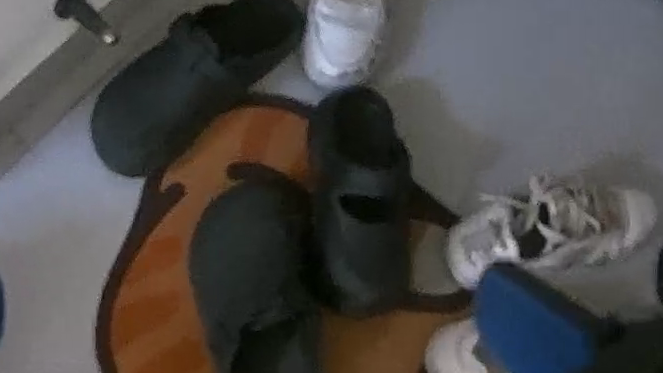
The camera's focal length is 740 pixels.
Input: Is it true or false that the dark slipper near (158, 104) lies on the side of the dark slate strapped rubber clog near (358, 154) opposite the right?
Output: True
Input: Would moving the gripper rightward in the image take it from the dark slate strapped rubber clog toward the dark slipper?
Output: No
